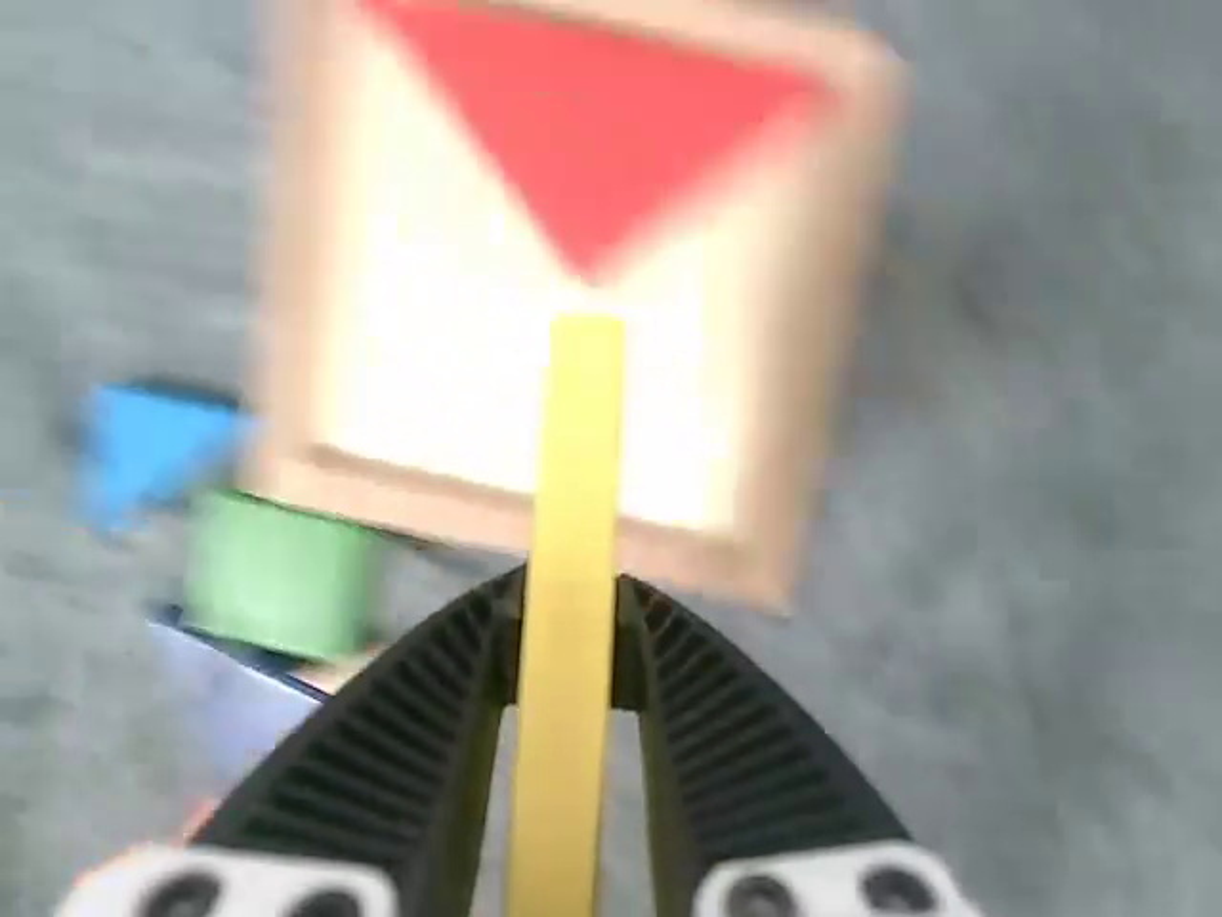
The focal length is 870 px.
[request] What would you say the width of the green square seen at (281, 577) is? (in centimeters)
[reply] around 4.3 centimeters
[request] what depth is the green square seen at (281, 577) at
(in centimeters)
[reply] around 20.9 centimeters
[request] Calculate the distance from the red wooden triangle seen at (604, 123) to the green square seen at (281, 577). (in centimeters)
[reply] around 12.8 centimeters
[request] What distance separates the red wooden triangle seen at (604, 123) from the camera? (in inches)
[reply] around 6.8 inches
